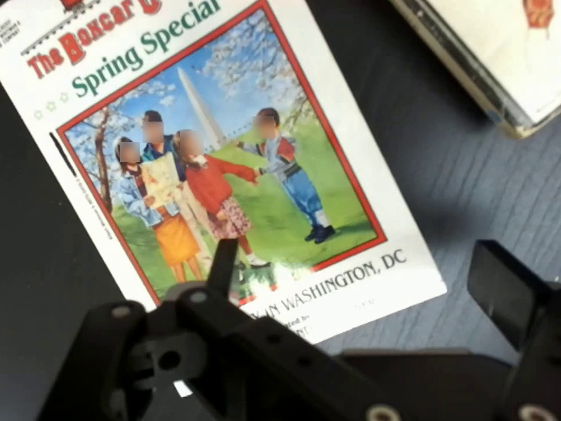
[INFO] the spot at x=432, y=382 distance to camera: 3.5 inches
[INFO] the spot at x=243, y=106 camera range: 7.4 inches
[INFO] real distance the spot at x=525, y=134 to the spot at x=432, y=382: 4.1 inches
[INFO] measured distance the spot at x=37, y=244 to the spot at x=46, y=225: 0.4 inches
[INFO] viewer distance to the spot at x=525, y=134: 6.0 inches
